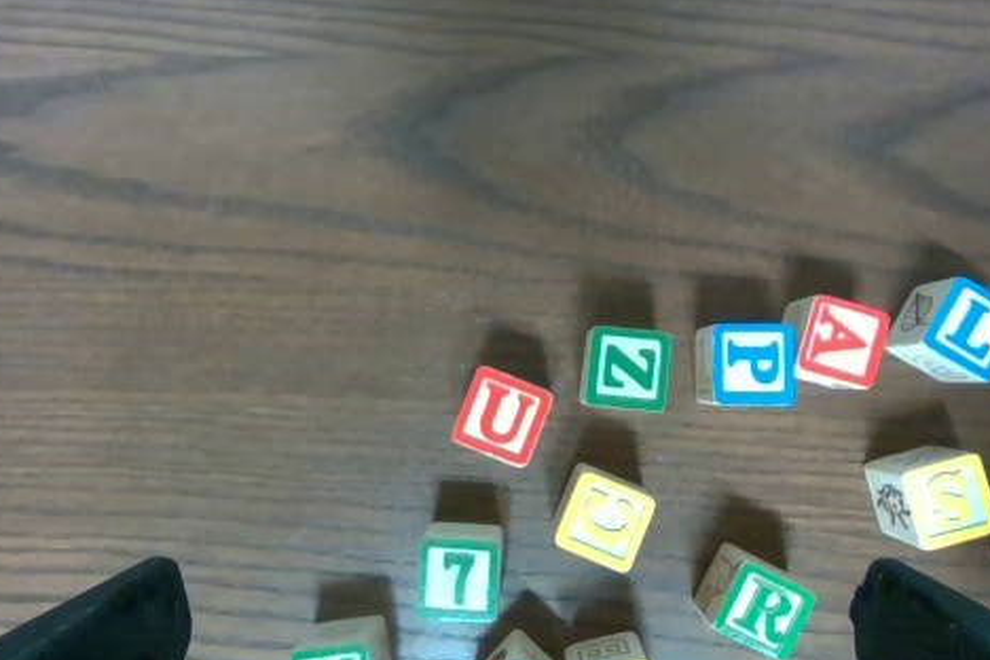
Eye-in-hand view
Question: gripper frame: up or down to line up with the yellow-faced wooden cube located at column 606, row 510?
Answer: down

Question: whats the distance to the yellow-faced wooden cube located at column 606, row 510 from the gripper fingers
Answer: 6.5 inches

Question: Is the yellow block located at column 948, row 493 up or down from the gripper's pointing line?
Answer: down

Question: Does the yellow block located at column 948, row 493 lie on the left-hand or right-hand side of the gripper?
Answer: right

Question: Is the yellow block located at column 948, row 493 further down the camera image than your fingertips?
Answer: no

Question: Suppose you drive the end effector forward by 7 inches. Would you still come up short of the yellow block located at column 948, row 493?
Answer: no

